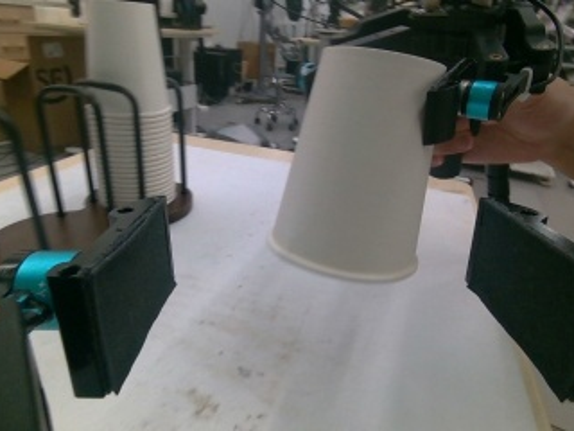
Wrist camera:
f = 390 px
> how far away is the surface at <164, 360> from the camera in this shot
(Unit: cm) Format: JSON
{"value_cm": 23.3}
> Please verify whether the lens is less than 20cm from the cup seen at <352, 171>. Format: JSON
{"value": true}
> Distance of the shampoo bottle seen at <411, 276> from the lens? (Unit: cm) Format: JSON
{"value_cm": null}
> Estimate the distance from the camera to the surface at <316, 232>. (Unit: cm) Format: JSON
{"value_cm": 16.8}
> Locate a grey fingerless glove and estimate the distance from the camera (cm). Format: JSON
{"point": null, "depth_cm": null}
